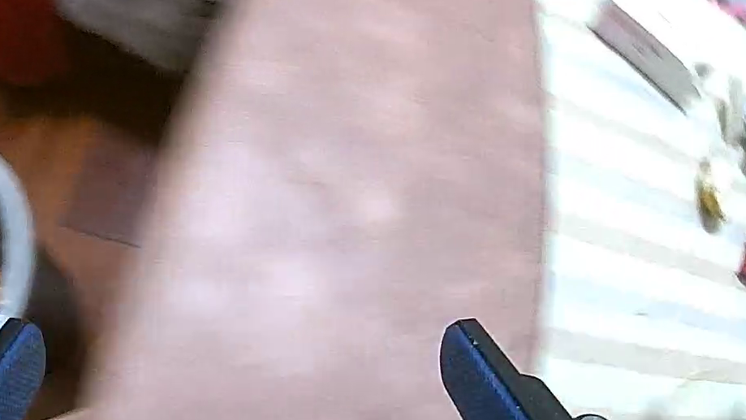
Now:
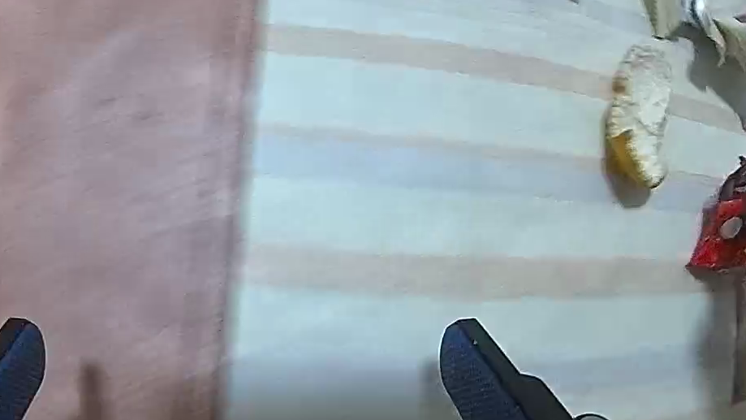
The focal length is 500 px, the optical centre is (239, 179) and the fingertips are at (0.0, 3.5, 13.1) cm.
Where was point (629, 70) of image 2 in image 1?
[710, 157]
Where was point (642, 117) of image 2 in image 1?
[717, 183]
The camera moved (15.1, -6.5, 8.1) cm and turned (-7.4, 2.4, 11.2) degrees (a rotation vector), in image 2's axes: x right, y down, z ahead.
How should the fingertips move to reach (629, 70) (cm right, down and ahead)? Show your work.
Same point in image 1: (710, 157)
Lens distortion: too large to triangulate
Depth by eye: about 15.8 cm
Right of the camera: about 16.3 cm
Down from the camera: about -4.6 cm
Offset = (right, down, depth) - fingertips = (16.3, -4.6, 15.8) - (0.0, 3.5, 13.1) = (16.3, -8.1, 2.7) cm
Between the fingers? no
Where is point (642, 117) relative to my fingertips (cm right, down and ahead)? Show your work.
Same point in image 1: (717, 183)
Lens distortion: too large to triangulate
Depth by eye: about 15.4 cm
Right of the camera: about 16.5 cm
Down from the camera: about -2.5 cm
Offset = (right, down, depth) - fingertips = (16.5, -2.5, 15.4) - (0.0, 3.5, 13.1) = (16.5, -6.0, 2.3) cm
Between the fingers? no
